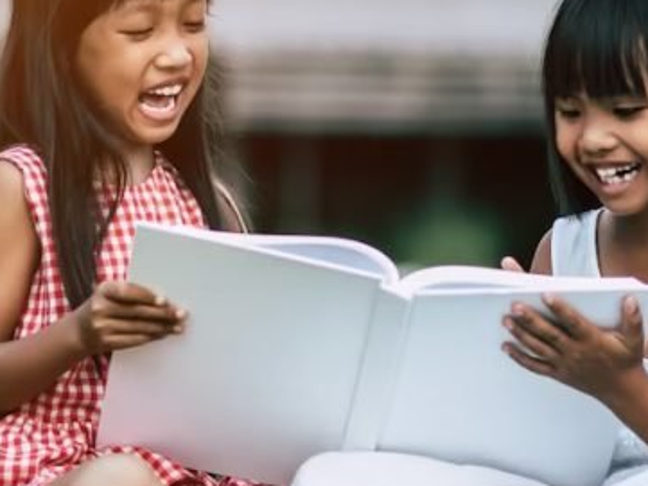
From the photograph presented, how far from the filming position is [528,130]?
16.5 meters

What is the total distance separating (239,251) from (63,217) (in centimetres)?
60

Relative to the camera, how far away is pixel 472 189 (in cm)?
1715

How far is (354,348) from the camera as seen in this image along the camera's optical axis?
3.65 metres

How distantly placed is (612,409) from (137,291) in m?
0.80

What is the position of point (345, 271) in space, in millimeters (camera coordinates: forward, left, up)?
(3494, -33, -44)

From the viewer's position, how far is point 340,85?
15.2 meters

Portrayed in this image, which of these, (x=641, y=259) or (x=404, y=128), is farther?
(x=404, y=128)

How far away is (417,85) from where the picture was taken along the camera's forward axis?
15.2 meters

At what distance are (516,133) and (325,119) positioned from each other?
93.4 inches

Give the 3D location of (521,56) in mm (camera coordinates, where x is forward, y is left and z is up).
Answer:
(15484, -1323, 1254)

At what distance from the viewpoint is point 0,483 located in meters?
3.90

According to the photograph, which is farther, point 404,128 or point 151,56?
point 404,128

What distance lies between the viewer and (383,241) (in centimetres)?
1616

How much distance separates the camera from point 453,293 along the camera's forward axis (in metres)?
3.52

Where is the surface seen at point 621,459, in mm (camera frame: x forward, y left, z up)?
(4065, -523, -382)

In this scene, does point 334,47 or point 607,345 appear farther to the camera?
point 334,47

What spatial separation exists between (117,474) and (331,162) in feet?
44.2

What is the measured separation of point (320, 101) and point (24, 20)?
11.1 metres

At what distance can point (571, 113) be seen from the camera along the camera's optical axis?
398 centimetres

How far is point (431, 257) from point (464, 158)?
3.05 metres
